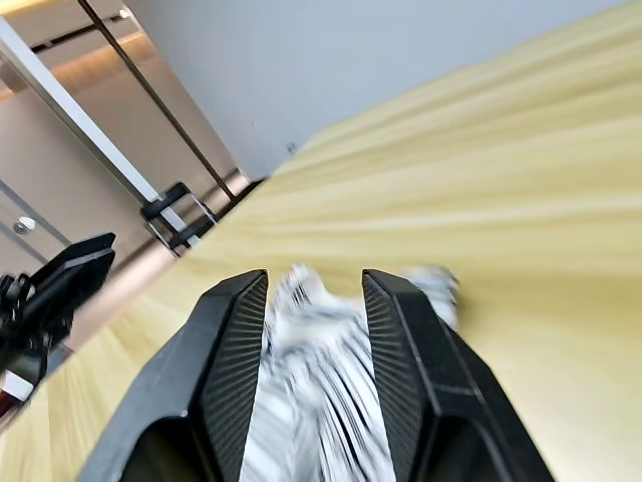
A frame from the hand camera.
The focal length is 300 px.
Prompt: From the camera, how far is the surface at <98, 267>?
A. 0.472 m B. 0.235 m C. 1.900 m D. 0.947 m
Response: B

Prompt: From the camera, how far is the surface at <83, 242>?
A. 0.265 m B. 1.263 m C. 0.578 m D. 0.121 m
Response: A

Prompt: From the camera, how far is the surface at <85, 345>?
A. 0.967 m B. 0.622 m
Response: B

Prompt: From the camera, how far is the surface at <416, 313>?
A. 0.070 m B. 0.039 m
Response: A

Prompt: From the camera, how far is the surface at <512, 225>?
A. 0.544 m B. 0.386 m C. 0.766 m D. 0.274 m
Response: D

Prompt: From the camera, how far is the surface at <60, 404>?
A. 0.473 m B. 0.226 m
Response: A

